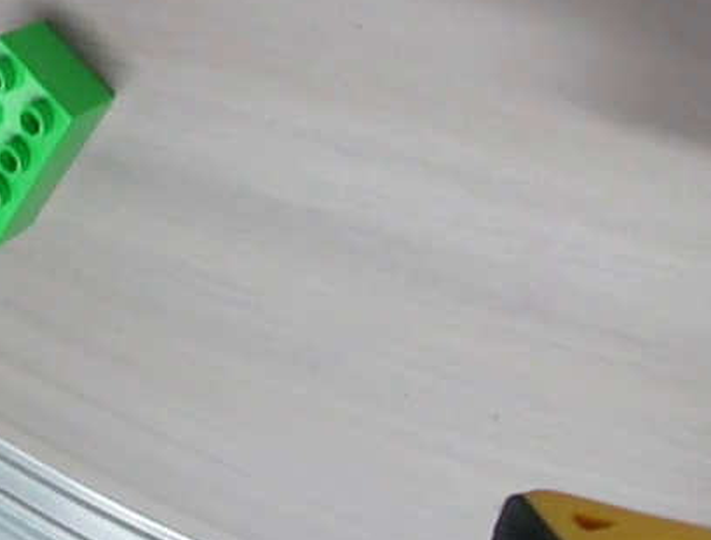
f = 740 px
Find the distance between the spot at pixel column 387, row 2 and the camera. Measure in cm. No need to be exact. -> I'd estimate 15 centimetres.
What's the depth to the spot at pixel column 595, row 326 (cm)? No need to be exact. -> Looks like 17 centimetres.
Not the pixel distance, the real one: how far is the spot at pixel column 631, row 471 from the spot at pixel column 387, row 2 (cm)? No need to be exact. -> Somewhere around 14 centimetres.
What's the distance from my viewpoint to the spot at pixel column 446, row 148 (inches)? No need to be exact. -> Looks like 6 inches.
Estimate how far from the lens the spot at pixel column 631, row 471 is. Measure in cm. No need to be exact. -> The spot at pixel column 631, row 471 sits about 19 centimetres away.
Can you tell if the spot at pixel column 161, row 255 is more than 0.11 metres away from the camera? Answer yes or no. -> Yes
